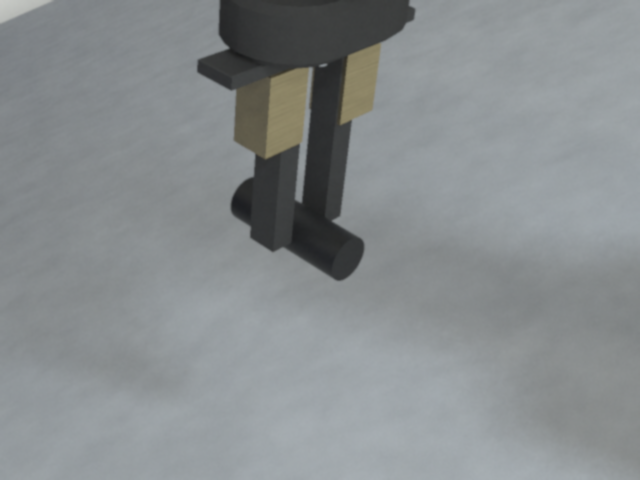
Q1. From where the camera stands, is the cylinder near [310, 236] or the point at [365, 273] closer? Answer in JSON.
A1. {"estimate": "cylinder near [310, 236]"}

Q2. distance camera the point at [594, 233]
(in centimetres) Answer in JSON.
A2. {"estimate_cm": 73.0}

Q3. Estimate depth: the point at [211, 46]. (in centimetres) Answer in JSON.
A3. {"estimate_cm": 196.7}

Q4. what depth is the point at [390, 50] at
(in centimetres) Answer in JSON.
A4. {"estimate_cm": 140.3}

Q5. Work out which of the point at [350, 156] and the point at [410, 218] is closer to the camera. Answer in JSON.
A5. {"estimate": "point at [410, 218]"}

Q6. distance camera the point at [140, 283]
(in centimetres) Answer in JSON.
A6. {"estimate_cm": 100.5}

